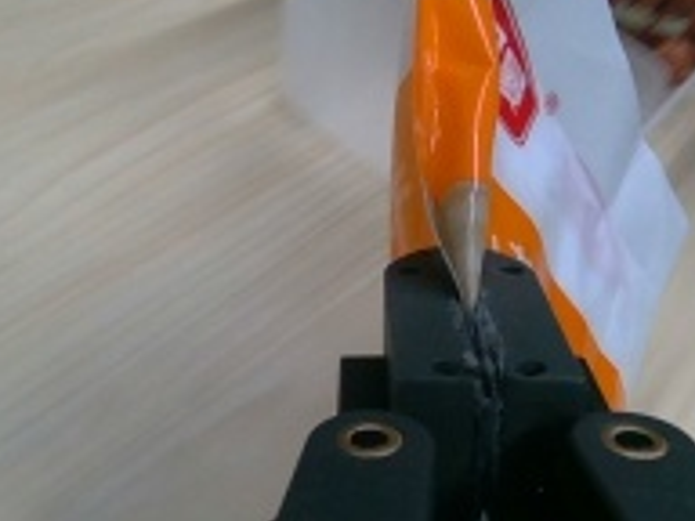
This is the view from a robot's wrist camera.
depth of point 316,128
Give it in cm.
32.1 centimetres.
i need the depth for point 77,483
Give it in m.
That's 0.210 metres.
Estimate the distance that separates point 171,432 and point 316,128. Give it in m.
Straight line: 0.146 metres.
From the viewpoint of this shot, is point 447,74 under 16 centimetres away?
Yes.
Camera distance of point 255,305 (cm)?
The depth is 25.9 centimetres.
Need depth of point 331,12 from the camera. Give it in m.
0.277 metres from the camera.
